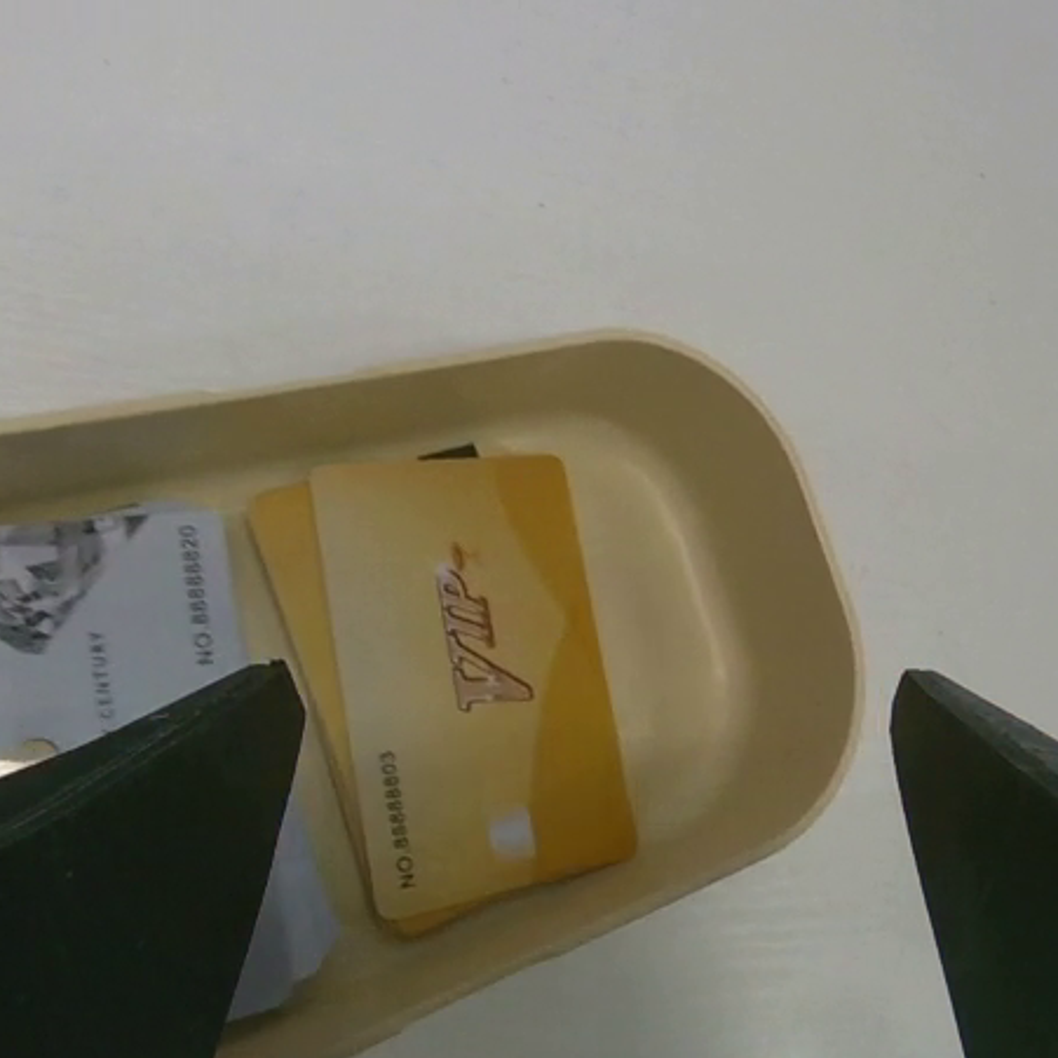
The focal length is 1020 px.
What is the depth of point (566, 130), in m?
0.25
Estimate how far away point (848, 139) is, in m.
0.30
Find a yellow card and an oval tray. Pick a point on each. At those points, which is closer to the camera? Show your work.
Yellow card: at (468, 655), depth ≈ 19.8 cm
Oval tray: at (723, 620), depth ≈ 22.8 cm
Depths: 19.8 < 22.8
Closer: yellow card
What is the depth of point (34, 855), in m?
0.08
